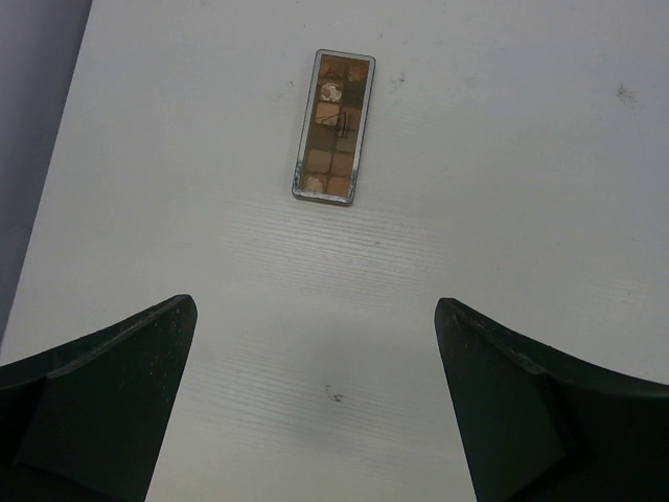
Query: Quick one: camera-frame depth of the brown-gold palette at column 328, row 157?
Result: 13.4 in
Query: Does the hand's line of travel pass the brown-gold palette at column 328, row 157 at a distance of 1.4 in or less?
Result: No
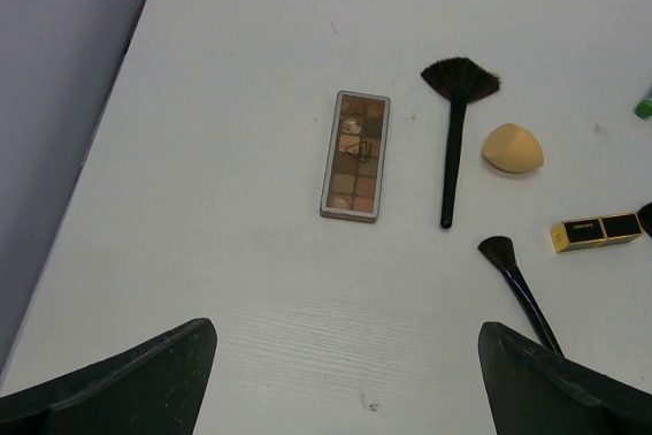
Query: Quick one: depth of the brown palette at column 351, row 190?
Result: 15.8 in
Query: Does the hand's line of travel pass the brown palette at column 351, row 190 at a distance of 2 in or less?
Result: No
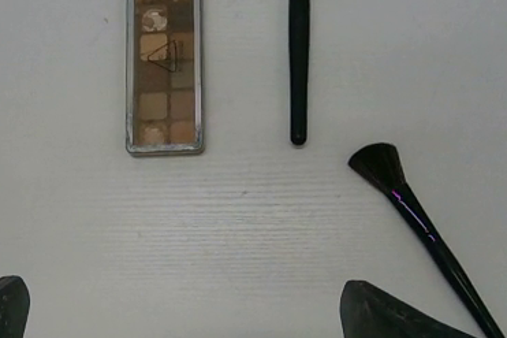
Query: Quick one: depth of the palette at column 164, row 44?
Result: 14.4 in
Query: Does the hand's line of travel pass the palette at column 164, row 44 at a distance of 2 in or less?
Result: No
